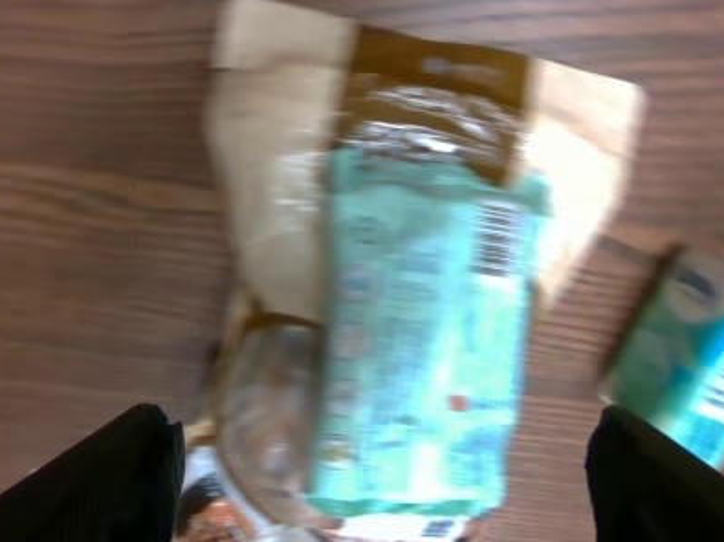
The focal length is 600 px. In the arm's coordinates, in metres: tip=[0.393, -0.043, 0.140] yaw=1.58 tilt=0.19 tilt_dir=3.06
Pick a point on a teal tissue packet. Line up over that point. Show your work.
Teal tissue packet: pixel (433, 233)
Going straight down, the gripper lands at: (358, 250)
Offset right in the picture ≈ 0.025 m
Offset up in the picture ≈ 0.005 m
Picture right, in the arm's axes = (cos(yaw), sin(yaw)) = (cos(1.58), sin(1.58)) = (-0.009, 1.000)
Picture up, in the arm's axes = (-sin(yaw), cos(yaw)) = (-1.000, -0.009)
Move = offset right * picture right + offset up * picture up = 0.025 * (-0.009, 1.000) + 0.005 * (-1.000, -0.009) = (-0.005, 0.025) m
Target = tip + move = (0.393, -0.043) + (-0.005, 0.025) = (0.388, -0.018) m
Distance to move = sqrt((-0.005)^2 + 0.025^2) = 0.025 m
Lined up already (within 0.02 m)? 0.025 >= 0.02, so no
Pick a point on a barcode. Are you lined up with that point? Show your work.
Barcode: pixel (499, 216)
Going straight down, the gripper lands at: (358, 250)
Offset right in the picture ≈ 0.048 m
Offset up in the picture ≈ 0.009 m
Picture right, in the arm's axes = (cos(yaw), sin(yaw)) = (cos(1.58), sin(1.58)) = (-0.009, 1.000)
Picture up, in the arm's axes = (-sin(yaw), cos(yaw)) = (-1.000, -0.009)
Move = offset right * picture right + offset up * picture up = 0.048 * (-0.009, 1.000) + 0.009 * (-1.000, -0.009) = (-0.009, 0.048) m
Target = tip + move = (0.393, -0.043) + (-0.009, 0.048) = (0.384, 0.005) m
Distance to move = sqrt((-0.009)^2 + 0.048^2) = 0.049 m
Lined up (within 0.02 m)? 0.049 >= 0.02, so no
